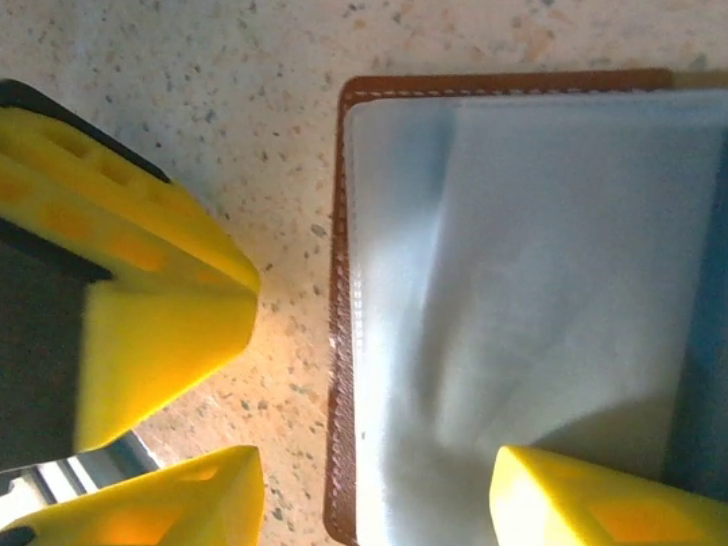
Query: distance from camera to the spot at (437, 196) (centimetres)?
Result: 9.2 cm
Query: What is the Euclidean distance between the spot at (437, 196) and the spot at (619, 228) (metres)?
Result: 0.030 m
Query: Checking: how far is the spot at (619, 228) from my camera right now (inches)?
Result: 3.0 in
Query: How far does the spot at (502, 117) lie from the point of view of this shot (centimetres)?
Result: 8.5 cm
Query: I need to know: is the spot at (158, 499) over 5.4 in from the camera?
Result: no
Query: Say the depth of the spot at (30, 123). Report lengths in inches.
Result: 4.2 in
